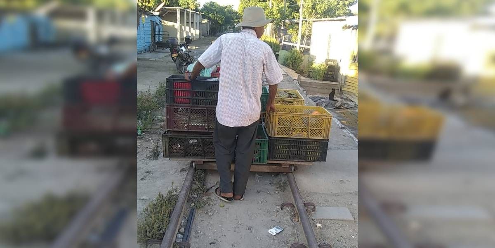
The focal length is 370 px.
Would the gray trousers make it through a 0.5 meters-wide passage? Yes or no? Yes
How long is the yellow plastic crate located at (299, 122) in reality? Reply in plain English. The longest measurement of the yellow plastic crate located at (299, 122) is around 0.63 meters.
